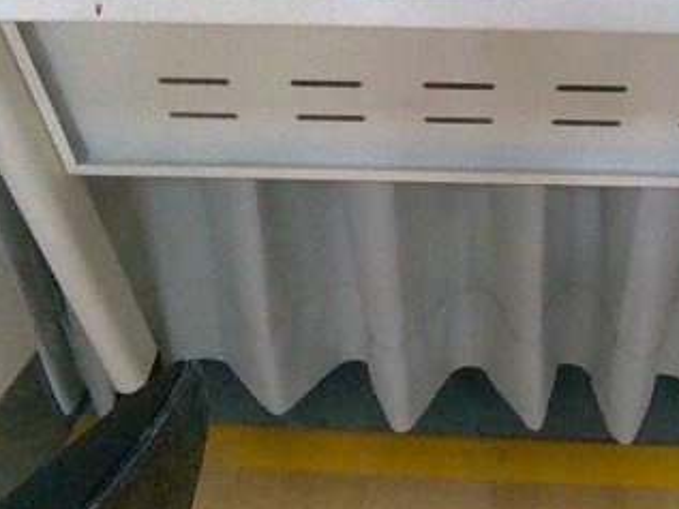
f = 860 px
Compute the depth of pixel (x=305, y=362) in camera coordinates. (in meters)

0.821m

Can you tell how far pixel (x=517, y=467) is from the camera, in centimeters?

85.1cm

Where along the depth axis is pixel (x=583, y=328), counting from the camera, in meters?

0.749m

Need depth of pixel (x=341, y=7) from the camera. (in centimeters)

35.4cm

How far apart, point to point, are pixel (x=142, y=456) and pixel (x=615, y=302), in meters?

0.667m

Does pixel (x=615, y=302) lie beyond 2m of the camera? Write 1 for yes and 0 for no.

0

